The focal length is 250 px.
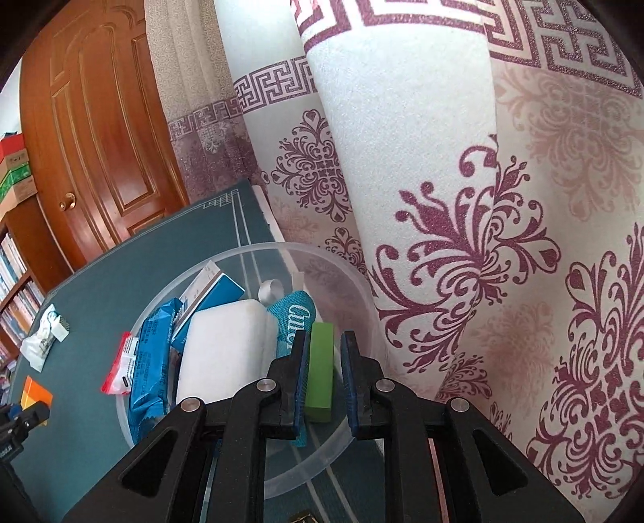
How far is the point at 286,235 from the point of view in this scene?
1.171ft

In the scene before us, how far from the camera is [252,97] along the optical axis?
9.17 inches

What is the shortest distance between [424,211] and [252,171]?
53.9 centimetres

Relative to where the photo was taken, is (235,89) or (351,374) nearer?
(351,374)

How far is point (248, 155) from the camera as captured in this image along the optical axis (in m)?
0.493

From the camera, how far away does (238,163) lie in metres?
0.501

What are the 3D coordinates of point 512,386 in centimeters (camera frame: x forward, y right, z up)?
(13.9, 15.0, -9.0)

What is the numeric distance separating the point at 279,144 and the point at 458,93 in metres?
0.262

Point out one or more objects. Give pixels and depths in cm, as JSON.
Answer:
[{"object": "green block", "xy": [320, 370], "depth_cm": 12.7}, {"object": "patterned curtain", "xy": [483, 241], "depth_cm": 7.3}, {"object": "bowl", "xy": [354, 277], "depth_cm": 18.6}]

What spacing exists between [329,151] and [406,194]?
9.08 inches

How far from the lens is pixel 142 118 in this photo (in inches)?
22.77

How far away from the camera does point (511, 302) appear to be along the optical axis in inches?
4.97

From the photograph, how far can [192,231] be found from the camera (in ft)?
1.321

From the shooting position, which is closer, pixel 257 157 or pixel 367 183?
pixel 367 183

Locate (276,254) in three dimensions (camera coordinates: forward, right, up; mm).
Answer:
(240, -45, 18)

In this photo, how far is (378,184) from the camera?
0.069m

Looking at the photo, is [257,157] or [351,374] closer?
[351,374]

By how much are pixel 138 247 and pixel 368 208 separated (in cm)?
53.4
